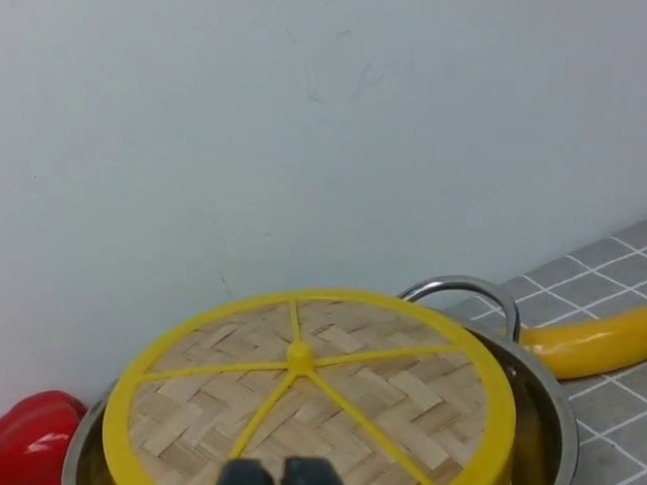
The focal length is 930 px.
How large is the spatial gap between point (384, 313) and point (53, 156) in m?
0.200

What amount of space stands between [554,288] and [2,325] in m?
0.406

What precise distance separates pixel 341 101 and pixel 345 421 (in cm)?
24.1

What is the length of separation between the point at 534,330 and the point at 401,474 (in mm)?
266

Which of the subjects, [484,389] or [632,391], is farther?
[632,391]

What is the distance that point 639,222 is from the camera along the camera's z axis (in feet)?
2.633

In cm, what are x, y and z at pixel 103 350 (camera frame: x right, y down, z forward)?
(-13.6, 6.7, 56.8)

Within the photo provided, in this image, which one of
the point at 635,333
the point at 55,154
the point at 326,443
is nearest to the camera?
the point at 326,443

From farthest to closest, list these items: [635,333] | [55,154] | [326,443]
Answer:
[635,333] → [55,154] → [326,443]

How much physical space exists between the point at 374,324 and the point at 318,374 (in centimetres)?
5.1

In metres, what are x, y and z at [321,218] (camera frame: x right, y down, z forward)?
(-0.001, -0.016, 0.621)

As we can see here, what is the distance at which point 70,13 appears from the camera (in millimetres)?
484

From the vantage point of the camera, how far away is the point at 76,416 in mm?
531

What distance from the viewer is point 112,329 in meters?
0.567

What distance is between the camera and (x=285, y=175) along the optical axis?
594mm

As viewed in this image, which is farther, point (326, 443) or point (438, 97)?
point (438, 97)

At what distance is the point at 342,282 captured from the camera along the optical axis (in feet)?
2.140

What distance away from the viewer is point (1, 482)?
0.515 meters

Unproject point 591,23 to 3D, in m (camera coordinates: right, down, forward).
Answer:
(0.187, -0.153, 0.684)

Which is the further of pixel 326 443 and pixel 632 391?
pixel 632 391

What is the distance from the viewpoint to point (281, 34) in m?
0.555

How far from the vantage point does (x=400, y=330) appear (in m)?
0.489

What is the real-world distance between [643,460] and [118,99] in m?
0.358
